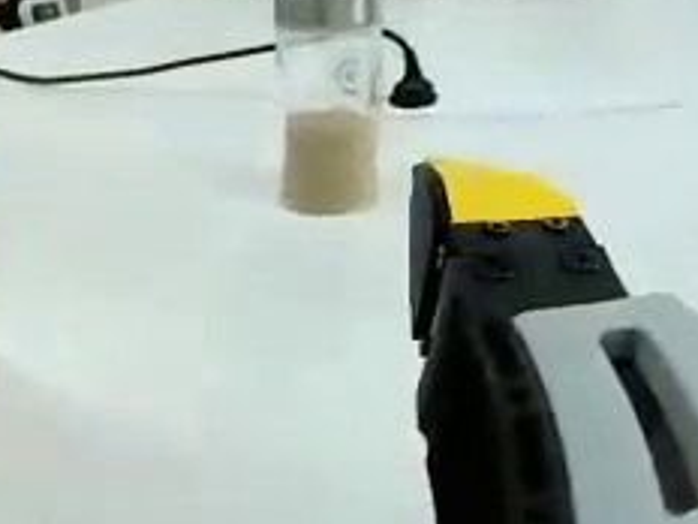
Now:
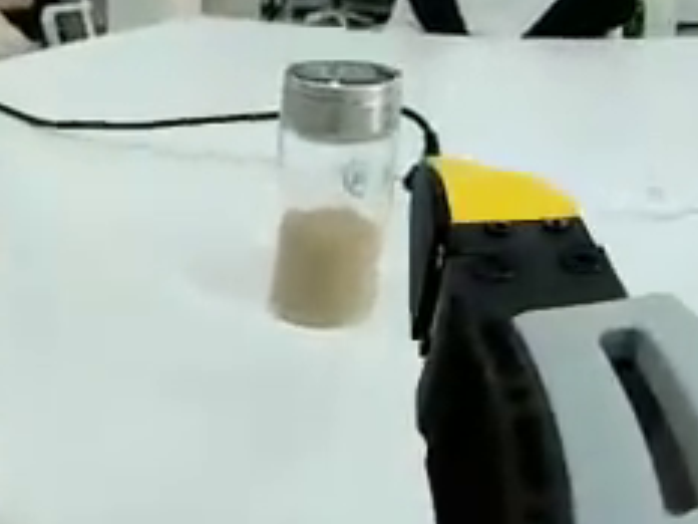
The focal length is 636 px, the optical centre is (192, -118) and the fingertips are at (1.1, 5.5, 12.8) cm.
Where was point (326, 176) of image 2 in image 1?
[319, 79]
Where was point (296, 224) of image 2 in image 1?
[295, 124]
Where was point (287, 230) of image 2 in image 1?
[287, 132]
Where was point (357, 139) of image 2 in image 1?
[344, 28]
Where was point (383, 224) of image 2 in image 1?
[377, 121]
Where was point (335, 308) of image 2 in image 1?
[339, 199]
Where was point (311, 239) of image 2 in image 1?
[310, 136]
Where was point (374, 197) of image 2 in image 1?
[365, 94]
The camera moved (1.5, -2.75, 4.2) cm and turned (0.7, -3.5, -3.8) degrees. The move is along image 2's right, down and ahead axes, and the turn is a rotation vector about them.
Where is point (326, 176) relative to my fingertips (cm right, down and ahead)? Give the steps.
Same point in image 1: (319, 79)
Lens distortion: too large to triangulate
Estimated depth ≈ 24.4 cm
Right of the camera ≈ 5.7 cm
Down from the camera ≈ 12.4 cm
From the fingertips = (right, down, depth) − fingertips = (5.7, 12.4, 24.4) − (1.1, 5.5, 12.8) = (4.6, 6.9, 11.6) cm
Is that point where the fingertips would close? no
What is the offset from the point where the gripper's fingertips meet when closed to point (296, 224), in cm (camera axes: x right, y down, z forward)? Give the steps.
Same point in image 1: (295, 124)
Lens distortion: too large to triangulate
Estimated depth ≈ 25.0 cm
Right of the camera ≈ 4.6 cm
Down from the camera ≈ 15.2 cm
From the fingertips = (right, down, depth) − fingertips = (4.6, 15.2, 25.0) − (1.1, 5.5, 12.8) = (3.5, 9.7, 12.2) cm
Is that point where the fingertips would close? no
